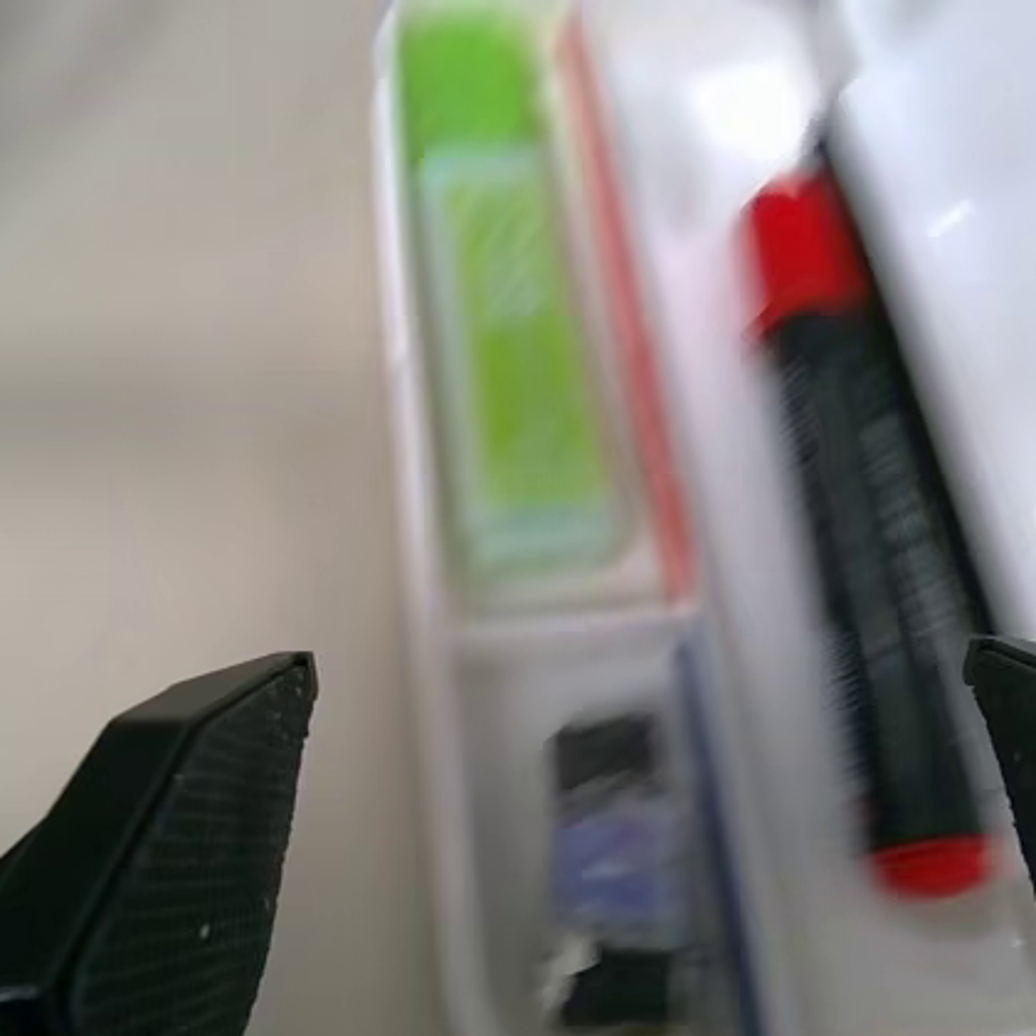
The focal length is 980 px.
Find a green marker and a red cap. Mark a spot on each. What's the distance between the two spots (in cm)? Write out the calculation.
Green marker: pixel (536, 506), depth ≈ 15.3 cm
Red cap: pixel (810, 265), depth ≈ 16.5 cm
Offset in the image plane ≈ 6.3 cm
Depth offset = 16.5 − 15.3 = 1.2 cm
Distance = √(offset in the image plane² + depth offset²) = √(6.3² + 1.2²) = 6.4 cm
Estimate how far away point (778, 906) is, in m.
0.136
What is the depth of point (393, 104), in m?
0.177
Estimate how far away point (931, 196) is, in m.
0.171
